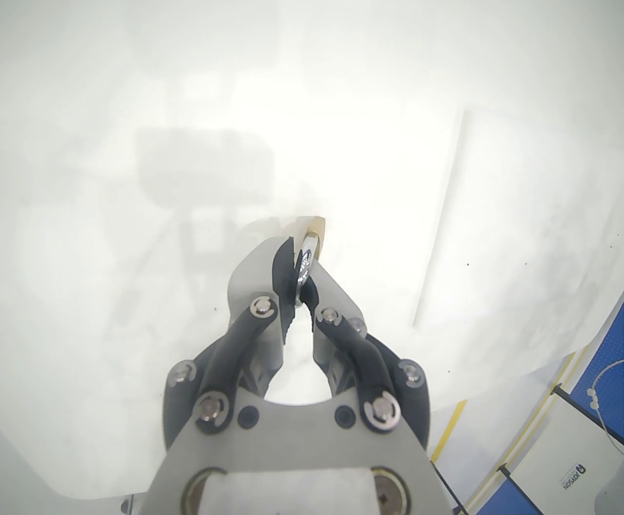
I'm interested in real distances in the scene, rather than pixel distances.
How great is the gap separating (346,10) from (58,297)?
0.234m

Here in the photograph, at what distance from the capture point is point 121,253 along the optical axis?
0.134 meters

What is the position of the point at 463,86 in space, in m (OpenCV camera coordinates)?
(0.110, -0.117, 0.150)

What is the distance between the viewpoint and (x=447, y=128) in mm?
159

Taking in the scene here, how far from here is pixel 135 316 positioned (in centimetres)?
15.2

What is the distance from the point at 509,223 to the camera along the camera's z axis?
0.213 metres

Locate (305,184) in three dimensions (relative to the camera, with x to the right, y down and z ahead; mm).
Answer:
(2, -46, 148)

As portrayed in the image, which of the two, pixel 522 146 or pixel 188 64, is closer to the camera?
pixel 188 64

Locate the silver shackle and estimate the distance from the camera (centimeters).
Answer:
[304, 261], 11.4 centimeters

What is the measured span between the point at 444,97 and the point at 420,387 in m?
0.177

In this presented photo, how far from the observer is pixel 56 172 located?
0.110 metres

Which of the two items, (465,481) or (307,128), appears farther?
(465,481)

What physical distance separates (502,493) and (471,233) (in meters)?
4.878

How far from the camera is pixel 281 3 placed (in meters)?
0.108

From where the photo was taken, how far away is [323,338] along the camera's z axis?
0.084 m

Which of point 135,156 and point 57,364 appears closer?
point 135,156

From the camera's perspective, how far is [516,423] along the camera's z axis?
8.039 feet

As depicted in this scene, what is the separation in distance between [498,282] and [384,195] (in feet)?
0.618
